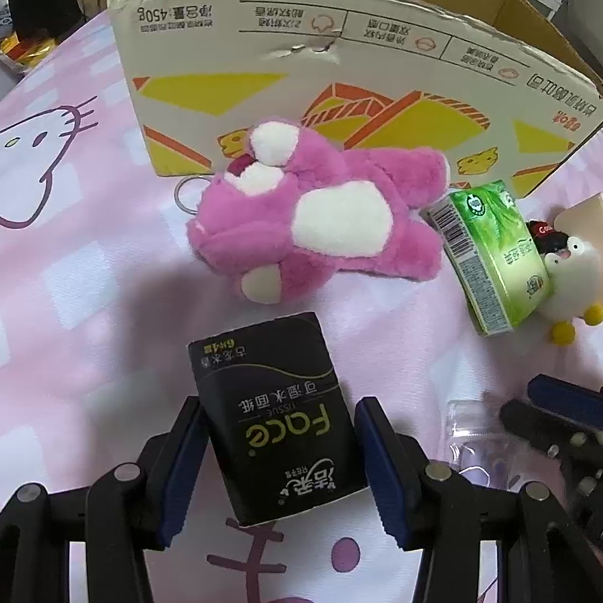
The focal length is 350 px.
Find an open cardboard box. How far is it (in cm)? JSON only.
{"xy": [344, 60], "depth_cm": 10.4}
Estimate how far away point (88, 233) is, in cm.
15.9
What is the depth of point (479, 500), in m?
0.07
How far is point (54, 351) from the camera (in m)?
0.14
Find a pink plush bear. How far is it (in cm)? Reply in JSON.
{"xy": [316, 224], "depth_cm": 13.5}
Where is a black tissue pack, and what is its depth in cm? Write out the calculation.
Pixel: (275, 417)
Opposite edges: (210, 438), (343, 397)
Span in the image = √((343 − 210)² + (438 − 397)²) = 139 px
Physical span ≈ 4.5 cm
Depth = focal length × physical span ÷ span in the image = 350 × 4.5 ÷ 139 = 11.3 cm
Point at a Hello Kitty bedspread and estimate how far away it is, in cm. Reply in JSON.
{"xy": [3, 286], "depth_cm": 14.7}
